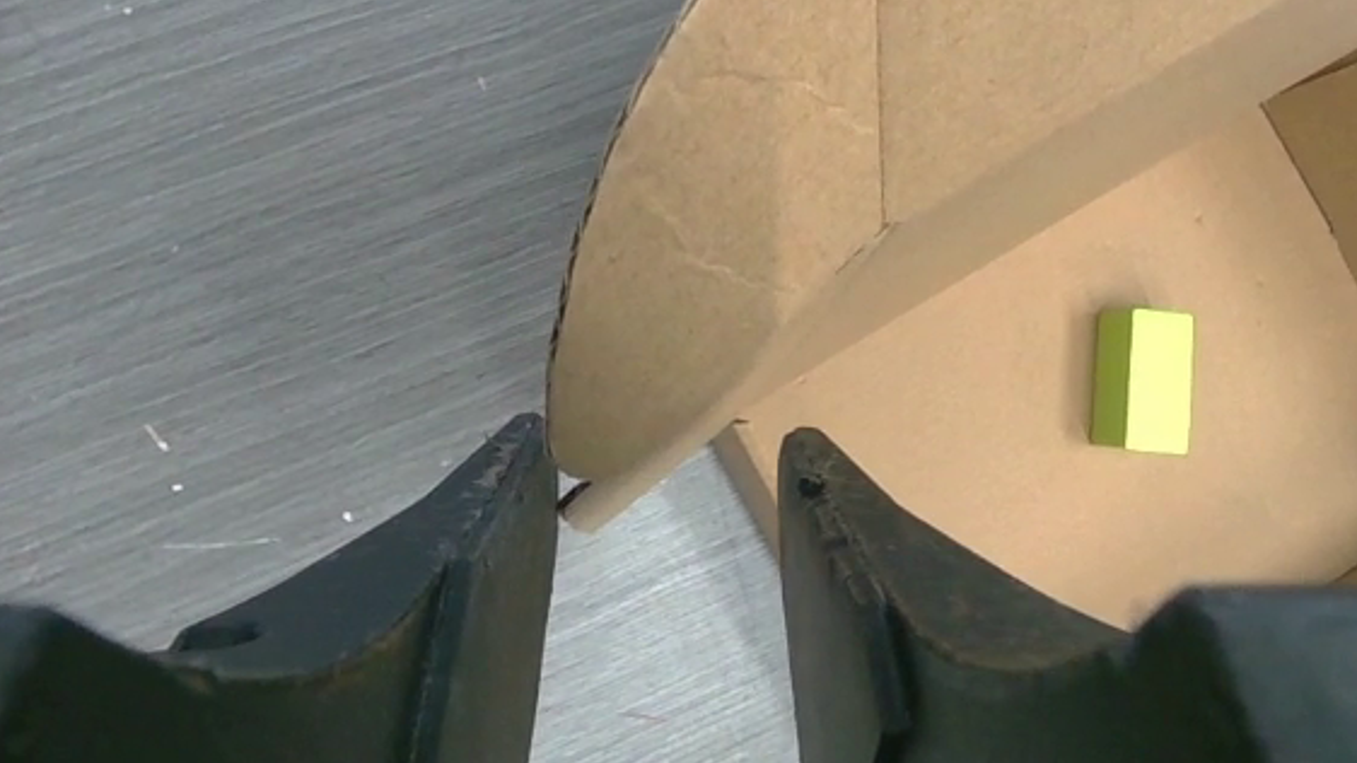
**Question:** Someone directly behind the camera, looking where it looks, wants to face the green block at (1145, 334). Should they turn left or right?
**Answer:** right

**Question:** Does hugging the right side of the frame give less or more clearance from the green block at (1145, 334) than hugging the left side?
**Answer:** less

